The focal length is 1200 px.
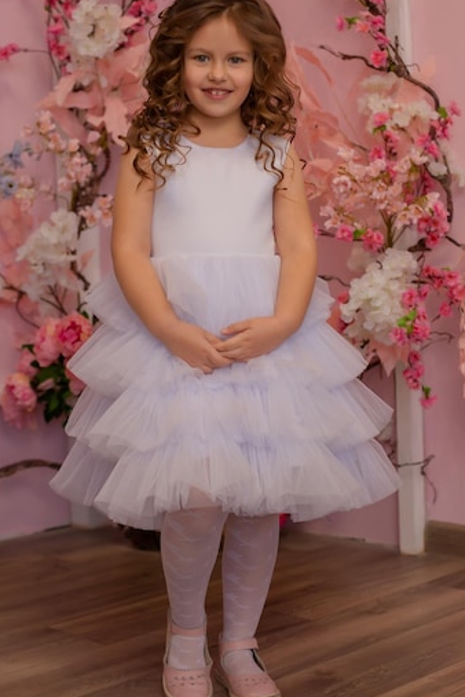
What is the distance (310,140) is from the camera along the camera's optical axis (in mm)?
3021

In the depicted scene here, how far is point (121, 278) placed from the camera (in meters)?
2.08

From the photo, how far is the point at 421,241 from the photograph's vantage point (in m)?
2.94

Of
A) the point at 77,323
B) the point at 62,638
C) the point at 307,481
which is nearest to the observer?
the point at 307,481

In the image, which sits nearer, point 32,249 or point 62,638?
point 62,638

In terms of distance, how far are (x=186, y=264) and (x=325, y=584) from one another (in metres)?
1.03

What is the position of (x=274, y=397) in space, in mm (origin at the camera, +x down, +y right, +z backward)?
(81, 69, -1968)

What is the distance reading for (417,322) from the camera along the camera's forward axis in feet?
9.09

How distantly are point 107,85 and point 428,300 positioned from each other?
1017 millimetres

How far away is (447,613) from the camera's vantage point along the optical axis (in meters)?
2.52

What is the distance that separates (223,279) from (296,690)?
2.38ft

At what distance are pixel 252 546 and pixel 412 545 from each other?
3.44 ft

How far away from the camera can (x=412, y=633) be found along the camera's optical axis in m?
2.40

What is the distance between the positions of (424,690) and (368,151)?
56.6 inches

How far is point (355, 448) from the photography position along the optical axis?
211 centimetres

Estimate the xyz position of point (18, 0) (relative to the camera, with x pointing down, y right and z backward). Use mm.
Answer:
(-957, -588, -3265)

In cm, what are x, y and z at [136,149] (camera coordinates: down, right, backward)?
(-35, -17, -211)

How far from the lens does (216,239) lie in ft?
6.90

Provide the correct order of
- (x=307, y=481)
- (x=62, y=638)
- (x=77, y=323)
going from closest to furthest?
1. (x=307, y=481)
2. (x=62, y=638)
3. (x=77, y=323)

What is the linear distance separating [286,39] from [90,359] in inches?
59.4

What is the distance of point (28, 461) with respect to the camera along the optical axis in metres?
3.29

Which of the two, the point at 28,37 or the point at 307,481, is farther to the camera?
the point at 28,37

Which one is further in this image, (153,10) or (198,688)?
(153,10)
